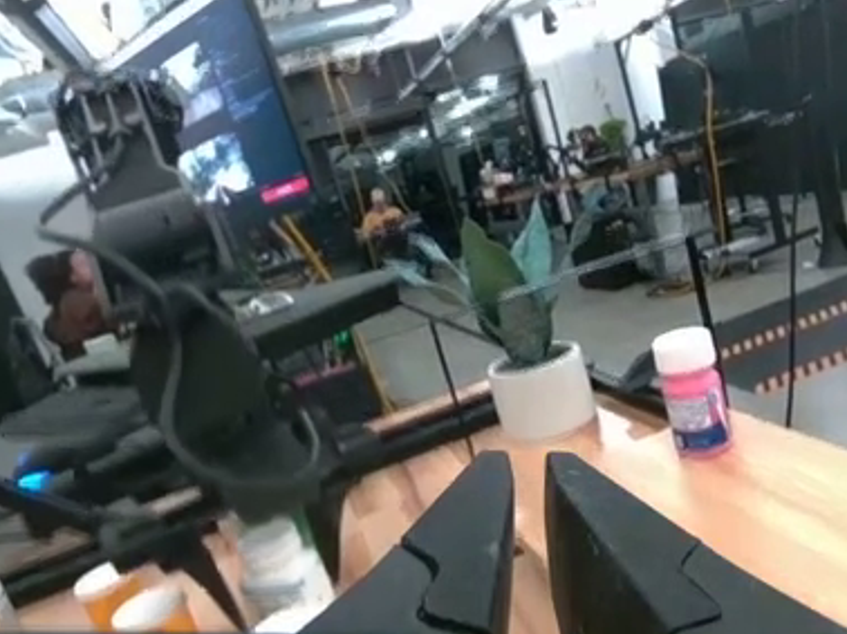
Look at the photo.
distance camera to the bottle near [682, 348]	47 cm.
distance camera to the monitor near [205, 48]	110 cm.
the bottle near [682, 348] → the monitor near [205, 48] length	95 cm.
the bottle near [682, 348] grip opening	4 cm.
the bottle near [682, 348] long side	8 cm.
